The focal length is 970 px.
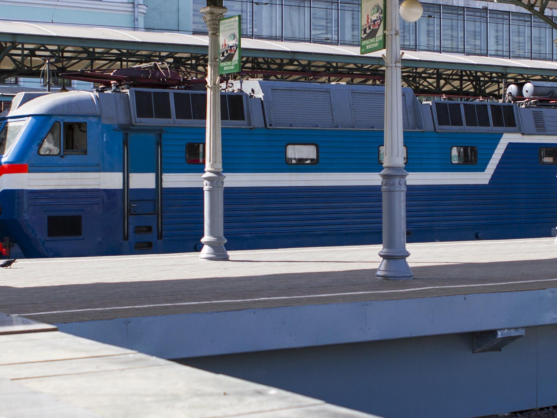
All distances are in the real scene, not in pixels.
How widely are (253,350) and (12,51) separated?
2356 centimetres

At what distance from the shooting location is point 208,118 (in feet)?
53.6

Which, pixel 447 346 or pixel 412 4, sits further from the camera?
pixel 412 4

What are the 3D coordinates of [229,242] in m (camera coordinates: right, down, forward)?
(-1.00, 0.68, 19.94)

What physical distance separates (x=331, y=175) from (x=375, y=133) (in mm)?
1499

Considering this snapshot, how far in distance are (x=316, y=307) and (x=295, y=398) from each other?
13.1ft

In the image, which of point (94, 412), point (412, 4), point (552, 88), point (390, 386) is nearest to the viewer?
point (94, 412)

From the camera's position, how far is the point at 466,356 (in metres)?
11.2

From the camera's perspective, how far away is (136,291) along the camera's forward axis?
37.6 feet

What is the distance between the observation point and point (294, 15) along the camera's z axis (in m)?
48.3

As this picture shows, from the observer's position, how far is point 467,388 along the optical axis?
1120 cm

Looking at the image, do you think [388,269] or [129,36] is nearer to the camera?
[388,269]

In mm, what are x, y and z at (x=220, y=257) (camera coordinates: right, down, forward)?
(-942, 797, 16106)

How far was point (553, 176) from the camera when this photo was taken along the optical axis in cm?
2384

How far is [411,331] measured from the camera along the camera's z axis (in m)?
10.4

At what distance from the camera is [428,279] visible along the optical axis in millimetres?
12532

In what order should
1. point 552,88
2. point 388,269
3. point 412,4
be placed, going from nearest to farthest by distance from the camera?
point 388,269 < point 412,4 < point 552,88

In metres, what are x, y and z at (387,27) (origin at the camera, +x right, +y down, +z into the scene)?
(1.45, -2.43, 12.81)

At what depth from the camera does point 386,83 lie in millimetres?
13095

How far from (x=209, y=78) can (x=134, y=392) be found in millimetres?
10837

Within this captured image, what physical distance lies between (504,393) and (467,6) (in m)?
44.2

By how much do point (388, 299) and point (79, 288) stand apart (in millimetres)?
3866

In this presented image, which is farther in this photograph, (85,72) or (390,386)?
(85,72)
